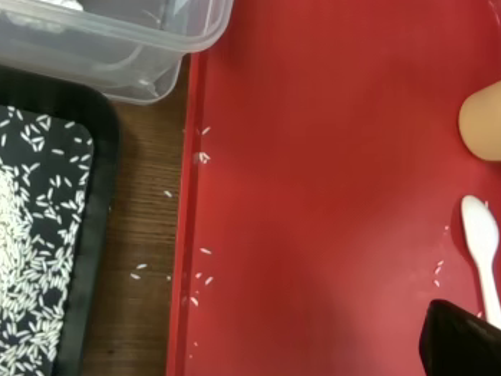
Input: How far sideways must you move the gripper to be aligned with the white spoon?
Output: 8.6 inches to the right
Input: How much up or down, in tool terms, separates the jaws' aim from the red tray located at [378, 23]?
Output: 0.3 inches up
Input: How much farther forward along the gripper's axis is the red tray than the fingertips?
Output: 11.9 inches
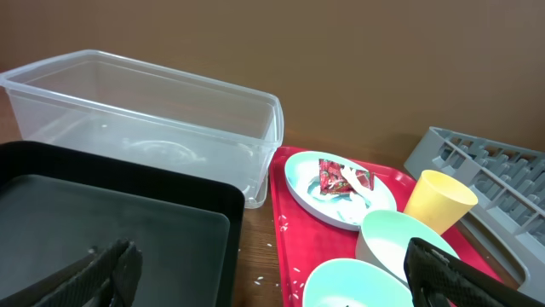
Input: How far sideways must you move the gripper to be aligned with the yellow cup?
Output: 8.9 inches to the right
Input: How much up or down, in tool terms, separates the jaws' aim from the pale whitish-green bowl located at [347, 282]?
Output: 6.3 inches down
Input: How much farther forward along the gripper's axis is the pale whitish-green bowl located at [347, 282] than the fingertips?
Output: 4.6 inches
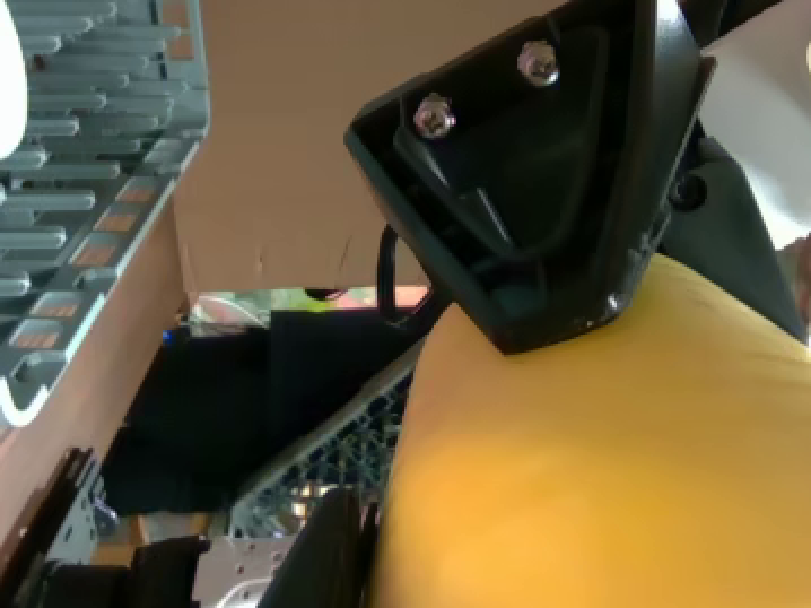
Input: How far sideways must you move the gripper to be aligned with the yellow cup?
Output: 0.9 inches to the right
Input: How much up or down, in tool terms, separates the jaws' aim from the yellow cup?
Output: 1.2 inches up
